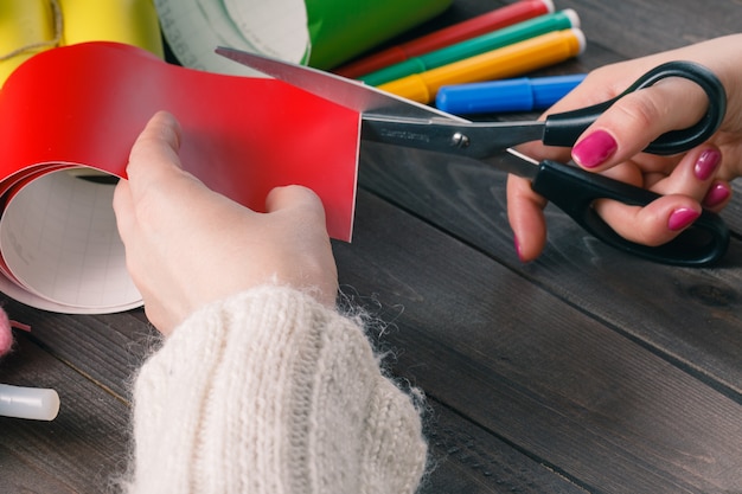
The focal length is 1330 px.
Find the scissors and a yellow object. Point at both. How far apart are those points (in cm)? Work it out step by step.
Scissors: pixel (550, 133), depth ≈ 49.6 cm
Yellow object: pixel (492, 64), depth ≈ 60.0 cm
Difference across the image ≈ 4.2 cm
Depth difference = 60.0 - 49.6 = 10.4 cm
Distance = √(difference across the image² + depth difference²) = √(4.2² + 10.4²) = 11.2 cm
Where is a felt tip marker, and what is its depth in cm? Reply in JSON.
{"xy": [475, 46], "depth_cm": 60.9}
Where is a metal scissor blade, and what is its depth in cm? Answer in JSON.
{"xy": [334, 87], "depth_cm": 52.2}
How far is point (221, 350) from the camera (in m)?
0.410
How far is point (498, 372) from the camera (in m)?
0.498
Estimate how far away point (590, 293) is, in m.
0.526
